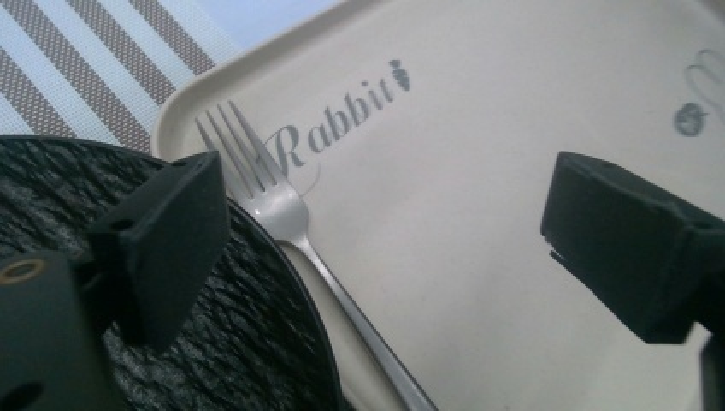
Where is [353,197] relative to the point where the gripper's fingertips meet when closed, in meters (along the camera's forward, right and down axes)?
(0.062, -0.009, 0.001)

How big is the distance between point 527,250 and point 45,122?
0.725 feet

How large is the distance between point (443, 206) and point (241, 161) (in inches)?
3.73

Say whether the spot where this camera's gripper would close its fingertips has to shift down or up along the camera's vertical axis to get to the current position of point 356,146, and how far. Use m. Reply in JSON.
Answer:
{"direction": "up", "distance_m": 0.024}

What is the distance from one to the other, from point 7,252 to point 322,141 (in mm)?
121

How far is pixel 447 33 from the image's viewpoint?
8.33 inches

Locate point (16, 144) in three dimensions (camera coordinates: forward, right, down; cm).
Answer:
(12.9, -12.1, -2.1)

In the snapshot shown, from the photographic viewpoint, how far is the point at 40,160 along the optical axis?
0.425 feet

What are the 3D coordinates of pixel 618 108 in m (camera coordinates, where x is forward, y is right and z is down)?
(0.222, 0.154, -0.059)

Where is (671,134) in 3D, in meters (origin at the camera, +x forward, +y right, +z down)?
(0.225, 0.189, -0.044)

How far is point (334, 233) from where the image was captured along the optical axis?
16.3cm

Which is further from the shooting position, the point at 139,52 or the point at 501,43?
the point at 501,43

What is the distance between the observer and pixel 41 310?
5.2 centimetres

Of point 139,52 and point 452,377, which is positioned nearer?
point 452,377

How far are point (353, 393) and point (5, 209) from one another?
0.137m

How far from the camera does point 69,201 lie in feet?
0.423

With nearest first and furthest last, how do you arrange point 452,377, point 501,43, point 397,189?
point 452,377 → point 397,189 → point 501,43

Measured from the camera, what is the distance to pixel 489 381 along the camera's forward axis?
154mm

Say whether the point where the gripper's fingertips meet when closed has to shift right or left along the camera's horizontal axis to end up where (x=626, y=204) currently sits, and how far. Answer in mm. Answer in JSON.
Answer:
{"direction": "right", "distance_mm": 47}

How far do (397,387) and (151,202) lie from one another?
0.387ft

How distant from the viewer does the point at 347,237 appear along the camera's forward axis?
0.535ft

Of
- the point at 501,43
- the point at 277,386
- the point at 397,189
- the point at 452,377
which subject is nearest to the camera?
the point at 277,386

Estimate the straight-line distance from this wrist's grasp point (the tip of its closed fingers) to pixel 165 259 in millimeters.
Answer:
59

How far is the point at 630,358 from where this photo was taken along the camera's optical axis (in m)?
0.170

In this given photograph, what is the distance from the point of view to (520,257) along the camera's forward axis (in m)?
0.175

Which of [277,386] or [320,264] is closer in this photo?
[277,386]

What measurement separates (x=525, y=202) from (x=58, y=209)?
19.6 centimetres
